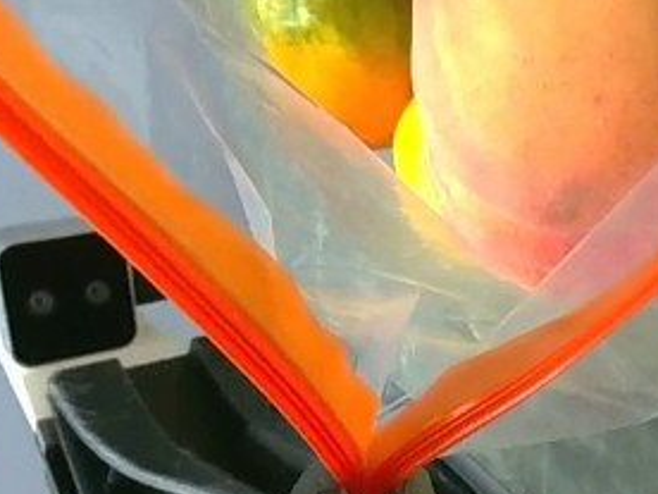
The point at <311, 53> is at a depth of 0.25 m.
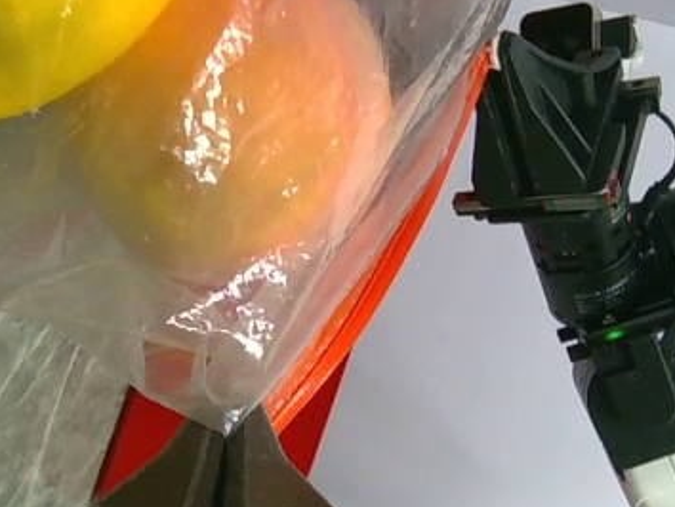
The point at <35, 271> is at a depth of 0.14 m.
